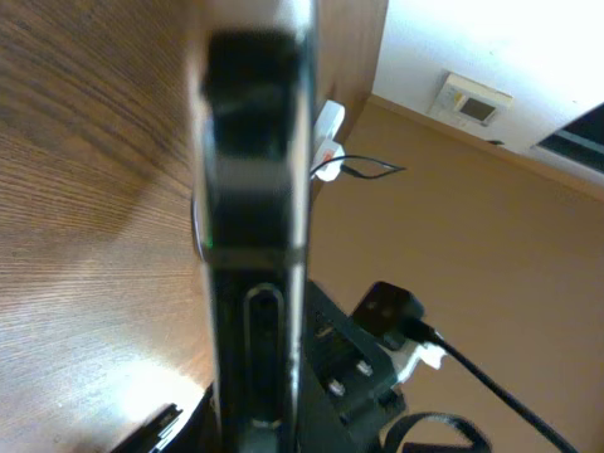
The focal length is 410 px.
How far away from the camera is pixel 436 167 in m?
0.981

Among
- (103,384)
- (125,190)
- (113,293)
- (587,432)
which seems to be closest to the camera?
(125,190)

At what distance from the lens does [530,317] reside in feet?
2.947

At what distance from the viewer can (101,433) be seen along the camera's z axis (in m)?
0.391

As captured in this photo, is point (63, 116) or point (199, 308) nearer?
point (63, 116)

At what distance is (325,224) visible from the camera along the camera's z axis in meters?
1.013

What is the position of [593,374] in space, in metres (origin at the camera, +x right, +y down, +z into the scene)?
(0.595, 0.303, 0.871)

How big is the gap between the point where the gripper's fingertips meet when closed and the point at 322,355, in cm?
16.3

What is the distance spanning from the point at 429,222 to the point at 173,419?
67.6cm

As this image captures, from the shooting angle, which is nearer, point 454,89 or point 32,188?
point 32,188

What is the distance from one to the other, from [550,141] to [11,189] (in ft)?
3.213

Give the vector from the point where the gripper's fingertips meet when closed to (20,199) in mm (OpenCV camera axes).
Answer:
(-110, -45, 68)

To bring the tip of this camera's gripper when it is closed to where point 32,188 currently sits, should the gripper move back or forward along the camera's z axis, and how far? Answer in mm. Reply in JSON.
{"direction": "forward", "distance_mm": 70}

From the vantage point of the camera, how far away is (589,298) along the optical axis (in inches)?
35.13

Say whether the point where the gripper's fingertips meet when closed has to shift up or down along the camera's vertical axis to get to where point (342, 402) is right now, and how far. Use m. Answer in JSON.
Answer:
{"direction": "down", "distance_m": 0.068}

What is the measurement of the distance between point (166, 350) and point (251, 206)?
0.460 meters

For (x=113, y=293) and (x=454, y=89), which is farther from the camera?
(x=454, y=89)

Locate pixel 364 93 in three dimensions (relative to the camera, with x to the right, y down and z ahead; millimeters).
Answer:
(132, -284, 885)

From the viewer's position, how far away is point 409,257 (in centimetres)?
95.7

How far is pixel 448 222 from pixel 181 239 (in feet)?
2.468

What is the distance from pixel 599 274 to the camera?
0.897 metres

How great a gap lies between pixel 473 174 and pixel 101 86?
92.7 centimetres

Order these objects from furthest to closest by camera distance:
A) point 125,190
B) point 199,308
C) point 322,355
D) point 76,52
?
1. point 199,308
2. point 322,355
3. point 125,190
4. point 76,52

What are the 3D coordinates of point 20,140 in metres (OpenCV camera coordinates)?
(-0.108, -0.033, 0.149)

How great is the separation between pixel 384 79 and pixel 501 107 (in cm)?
25.5

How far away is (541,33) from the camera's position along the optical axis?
22.59 inches

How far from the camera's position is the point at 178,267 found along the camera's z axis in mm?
367
